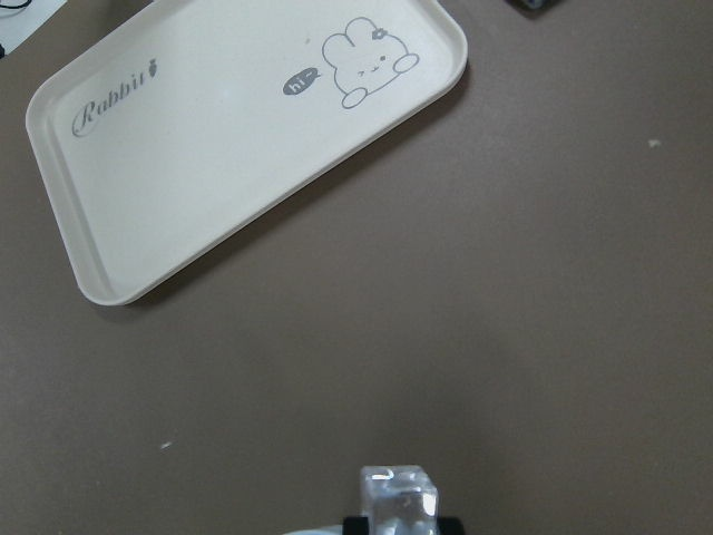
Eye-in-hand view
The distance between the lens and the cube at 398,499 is 7 inches.
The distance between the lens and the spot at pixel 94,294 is 14 inches.
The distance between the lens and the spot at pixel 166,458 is 12 inches.
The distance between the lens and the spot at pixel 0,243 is 16 inches.
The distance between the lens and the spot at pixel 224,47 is 15 inches.
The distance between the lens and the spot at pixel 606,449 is 10 inches.
